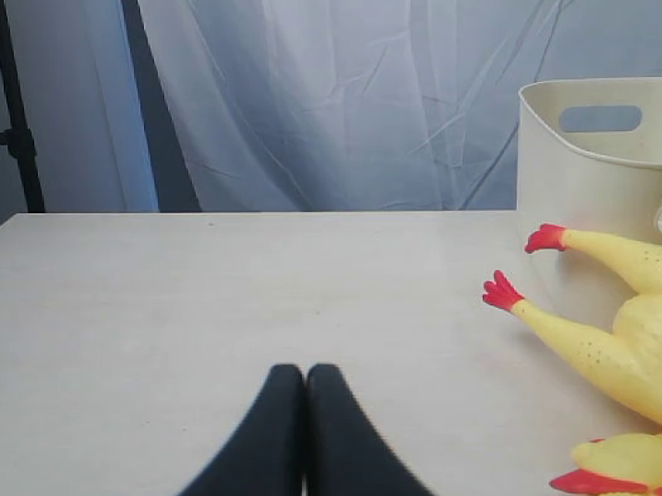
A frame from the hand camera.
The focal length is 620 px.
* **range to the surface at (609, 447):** 0.33 metres.
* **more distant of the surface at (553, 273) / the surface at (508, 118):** The surface at (508, 118).
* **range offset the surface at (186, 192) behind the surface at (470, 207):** 0.18 metres.
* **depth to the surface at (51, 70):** 0.98 metres.
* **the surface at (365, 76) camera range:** 0.80 metres.
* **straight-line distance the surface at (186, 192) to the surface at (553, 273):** 0.70 metres.
